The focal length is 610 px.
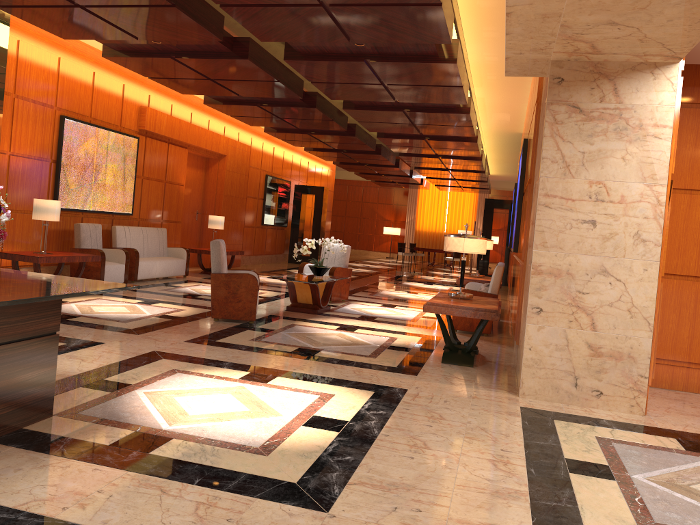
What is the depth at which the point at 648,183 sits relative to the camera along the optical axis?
4691 mm

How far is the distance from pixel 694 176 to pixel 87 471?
5482mm

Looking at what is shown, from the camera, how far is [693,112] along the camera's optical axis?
563cm

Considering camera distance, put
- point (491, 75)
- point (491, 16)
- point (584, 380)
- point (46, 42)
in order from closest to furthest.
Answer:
point (584, 380) → point (491, 16) → point (46, 42) → point (491, 75)

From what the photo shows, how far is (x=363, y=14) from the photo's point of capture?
18.9ft

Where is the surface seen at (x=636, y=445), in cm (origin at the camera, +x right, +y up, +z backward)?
(187, -135, -395)

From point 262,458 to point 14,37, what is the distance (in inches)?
301

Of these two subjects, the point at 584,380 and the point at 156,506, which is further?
the point at 584,380

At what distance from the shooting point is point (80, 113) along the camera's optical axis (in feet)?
31.8

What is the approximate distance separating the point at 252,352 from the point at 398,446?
2.49 m

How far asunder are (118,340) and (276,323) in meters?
2.16

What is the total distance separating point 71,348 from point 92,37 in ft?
13.4

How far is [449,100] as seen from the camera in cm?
900

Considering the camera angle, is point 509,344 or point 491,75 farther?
point 491,75

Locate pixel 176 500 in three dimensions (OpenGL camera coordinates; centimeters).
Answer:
(-75, -113, -263)

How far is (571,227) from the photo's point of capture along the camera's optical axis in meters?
4.83

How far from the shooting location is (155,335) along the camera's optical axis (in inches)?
239

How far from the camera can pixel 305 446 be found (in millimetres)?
3394

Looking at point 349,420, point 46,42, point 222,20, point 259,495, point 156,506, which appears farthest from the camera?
point 46,42

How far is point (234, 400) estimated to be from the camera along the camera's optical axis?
4.15 m

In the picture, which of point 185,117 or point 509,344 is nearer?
point 509,344

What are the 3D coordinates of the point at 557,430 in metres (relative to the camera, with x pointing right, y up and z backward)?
(1.41, -1.31, -4.12)

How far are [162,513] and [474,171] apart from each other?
55.2 ft
